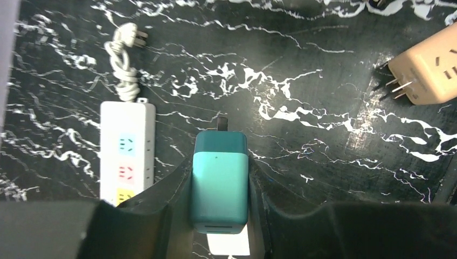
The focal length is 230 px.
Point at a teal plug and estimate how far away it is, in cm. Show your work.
Location: (219, 170)
Opposite edges: (191, 181), (248, 182)
Size in pixels = sqrt((248 - 191)**2 + (182 - 181)**2) = 57 px
Actual size ~ 2.5 cm
Distance = focal length * actual size / size in pixels = 230 * 2.5 / 57 = 10.1 cm
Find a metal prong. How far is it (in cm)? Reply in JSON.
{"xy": [403, 86], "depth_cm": 23.2}
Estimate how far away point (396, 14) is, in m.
0.254
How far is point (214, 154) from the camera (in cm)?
10.9
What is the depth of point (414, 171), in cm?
25.9
